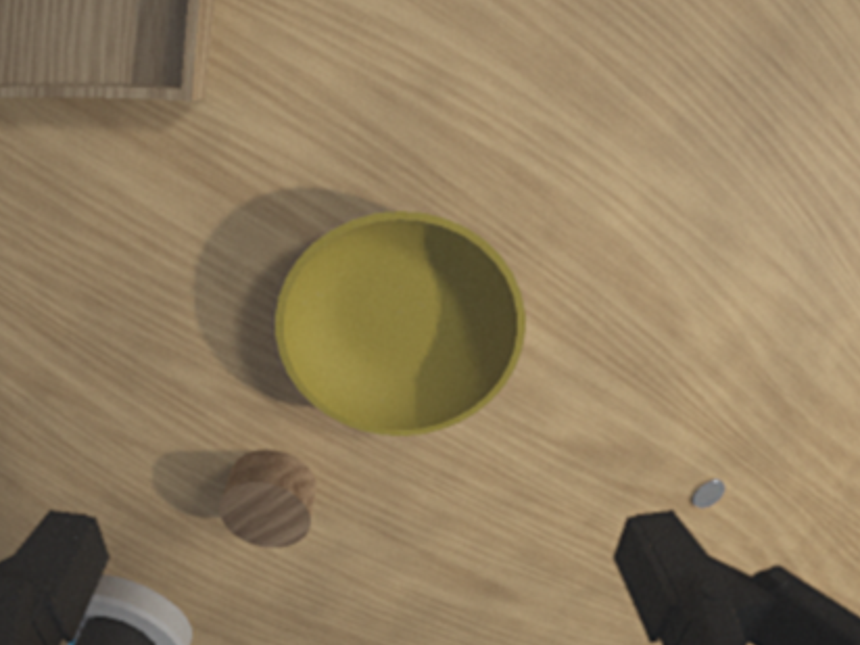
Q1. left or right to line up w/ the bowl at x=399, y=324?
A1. Right.

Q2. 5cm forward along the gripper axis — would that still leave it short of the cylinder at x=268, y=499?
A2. Yes.

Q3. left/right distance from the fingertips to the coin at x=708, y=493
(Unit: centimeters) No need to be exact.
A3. Right by 19cm.

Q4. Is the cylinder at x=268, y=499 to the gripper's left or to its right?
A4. Left.

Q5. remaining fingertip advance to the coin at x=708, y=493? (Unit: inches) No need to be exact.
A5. ~5in.

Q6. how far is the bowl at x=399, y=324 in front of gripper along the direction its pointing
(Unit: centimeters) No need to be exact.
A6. ~13cm.

